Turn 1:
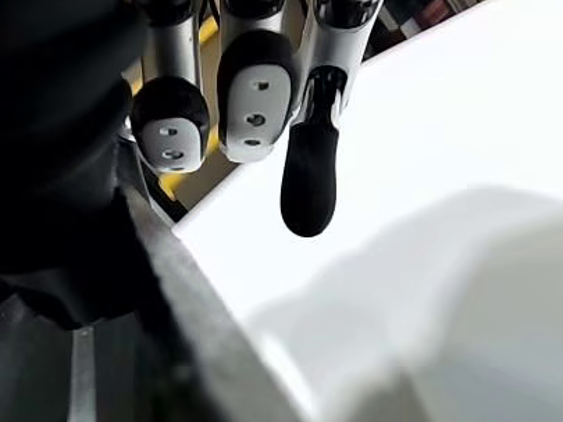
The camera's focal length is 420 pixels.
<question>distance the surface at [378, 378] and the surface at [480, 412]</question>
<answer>It comes to 3.2 cm.</answer>
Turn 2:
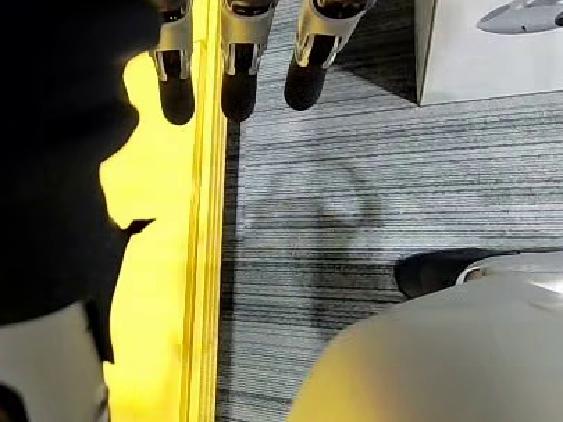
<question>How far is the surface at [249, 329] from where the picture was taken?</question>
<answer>Maybe 61.4 cm.</answer>
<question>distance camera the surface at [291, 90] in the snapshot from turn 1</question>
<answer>About 12.1 cm.</answer>
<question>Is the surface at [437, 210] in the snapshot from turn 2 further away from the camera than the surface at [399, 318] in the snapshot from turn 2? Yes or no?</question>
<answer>Yes.</answer>
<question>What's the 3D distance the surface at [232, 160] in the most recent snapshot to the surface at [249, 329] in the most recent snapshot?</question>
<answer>My estimate is 25.1 cm.</answer>
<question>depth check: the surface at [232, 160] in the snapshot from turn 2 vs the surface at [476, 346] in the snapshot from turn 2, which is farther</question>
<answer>The surface at [232, 160] in the snapshot from turn 2 lies farther out.</answer>
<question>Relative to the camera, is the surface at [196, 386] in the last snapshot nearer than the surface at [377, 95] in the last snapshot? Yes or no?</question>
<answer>Yes.</answer>
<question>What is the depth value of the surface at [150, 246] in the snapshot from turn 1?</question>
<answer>6.0 cm or so.</answer>
